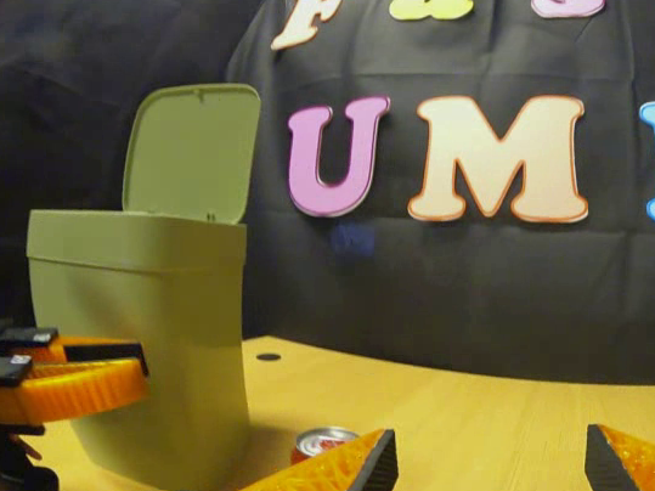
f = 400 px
Operator: how far away is the surface at (515, 210) from the surface at (417, 480)
[centimetres] Roughly is fine. Digits only.
Robot: 58
Operator: depth from camera for the surface at (353, 39)
[centimetres] Roughly is fine. Digits only.
Robot: 98
Operator: depth of the surface at (575, 106)
[centimetres] Roughly is fine. Digits only.
Robot: 63
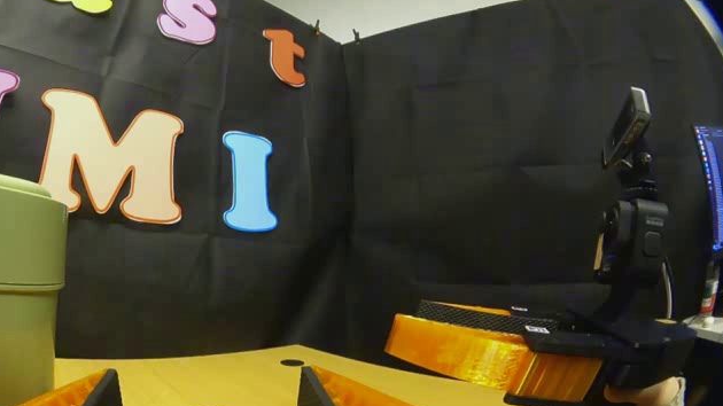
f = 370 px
Operator: how far away is the surface at (475, 34) from the surface at (310, 304)
[centimetres] Roughly is fine. Digits only.
Robot: 115
Operator: depth from camera for the surface at (100, 134)
[centimetres] Roughly is fine. Digits only.
Robot: 59
Operator: depth of the surface at (141, 14)
[centimetres] Roughly is fine. Digits only.
Robot: 71
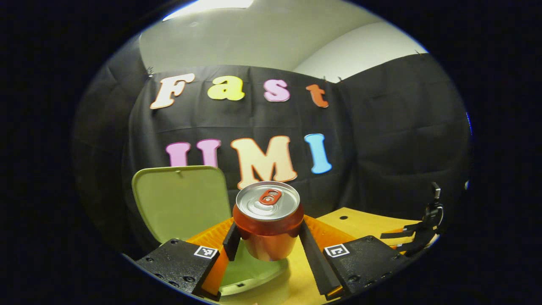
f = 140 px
Operator: how far away is the surface at (194, 68) from the surface at (280, 133)
[centimetres] Roughly is fine. Digits only.
Robot: 85
Operator: depth from camera for the surface at (253, 131)
[centimetres] Roughly is fine. Digits only.
Robot: 73
Operator: depth of the surface at (306, 126)
[centimetres] Roughly is fine. Digits only.
Robot: 87
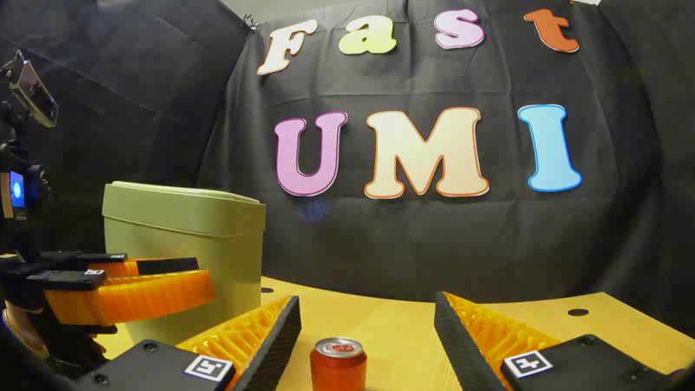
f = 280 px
Operator: how far away is the surface at (384, 337) from the surface at (325, 235)
[centimetres] Roughly is fine. Digits only.
Robot: 45
Operator: depth from camera for the surface at (342, 64)
[centimetres] Roughly is fine. Digits only.
Robot: 97
Operator: depth of the surface at (493, 222)
[centimetres] Roughly is fine. Digits only.
Robot: 69
